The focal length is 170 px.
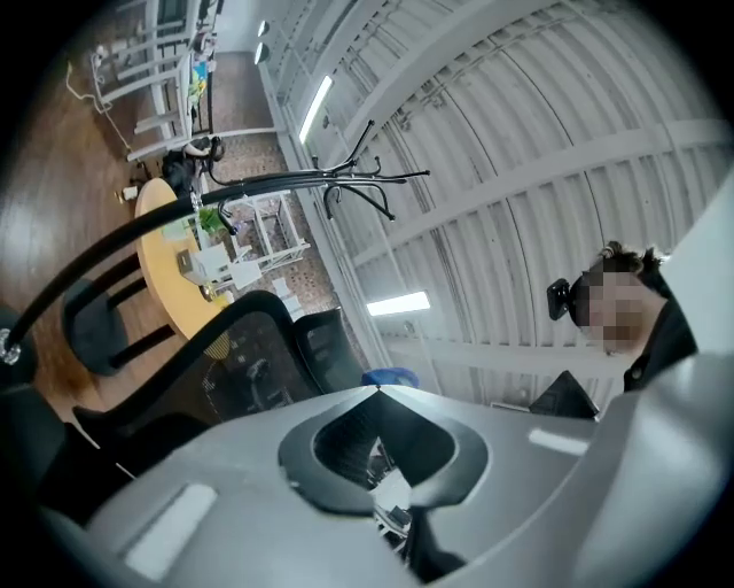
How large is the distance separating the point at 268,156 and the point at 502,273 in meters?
4.459

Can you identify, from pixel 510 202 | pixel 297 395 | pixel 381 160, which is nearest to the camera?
pixel 297 395

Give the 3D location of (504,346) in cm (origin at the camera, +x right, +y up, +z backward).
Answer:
(155.7, -57.8, -170.4)

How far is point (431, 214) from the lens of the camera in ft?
5.195

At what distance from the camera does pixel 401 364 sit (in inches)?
126.68

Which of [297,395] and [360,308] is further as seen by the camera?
[360,308]

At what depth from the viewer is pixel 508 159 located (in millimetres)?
1012

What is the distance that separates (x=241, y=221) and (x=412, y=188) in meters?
2.408

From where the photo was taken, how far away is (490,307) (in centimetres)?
170.4

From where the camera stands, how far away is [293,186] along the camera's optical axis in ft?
1.352

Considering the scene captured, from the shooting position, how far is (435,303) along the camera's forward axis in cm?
229.3

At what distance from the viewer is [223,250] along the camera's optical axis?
0.867 metres

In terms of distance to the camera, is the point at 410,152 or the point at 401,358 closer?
the point at 410,152

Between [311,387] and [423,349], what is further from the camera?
[423,349]

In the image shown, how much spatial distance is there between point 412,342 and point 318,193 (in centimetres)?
317.5

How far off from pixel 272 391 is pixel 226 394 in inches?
4.01

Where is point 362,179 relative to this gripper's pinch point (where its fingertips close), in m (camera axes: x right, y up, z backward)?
(-0.037, 0.464, -0.427)

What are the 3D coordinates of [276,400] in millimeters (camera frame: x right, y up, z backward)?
(-222, -243, -342)

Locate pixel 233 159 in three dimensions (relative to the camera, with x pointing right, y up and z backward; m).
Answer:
(-2.622, 2.627, -2.235)

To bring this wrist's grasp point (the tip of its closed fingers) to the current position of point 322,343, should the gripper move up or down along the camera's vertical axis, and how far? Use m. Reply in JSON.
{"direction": "down", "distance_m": 0.062}

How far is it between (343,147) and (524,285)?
2775 mm

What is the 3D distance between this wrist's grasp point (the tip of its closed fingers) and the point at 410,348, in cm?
282.6

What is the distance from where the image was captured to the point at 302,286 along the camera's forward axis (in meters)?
2.814

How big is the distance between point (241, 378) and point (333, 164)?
2.979m

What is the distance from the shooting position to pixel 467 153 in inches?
49.19

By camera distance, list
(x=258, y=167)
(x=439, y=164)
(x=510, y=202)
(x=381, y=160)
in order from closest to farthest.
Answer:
(x=510, y=202) < (x=439, y=164) < (x=381, y=160) < (x=258, y=167)

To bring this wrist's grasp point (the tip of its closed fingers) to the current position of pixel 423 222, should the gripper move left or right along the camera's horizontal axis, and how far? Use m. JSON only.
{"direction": "right", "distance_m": 0.540}
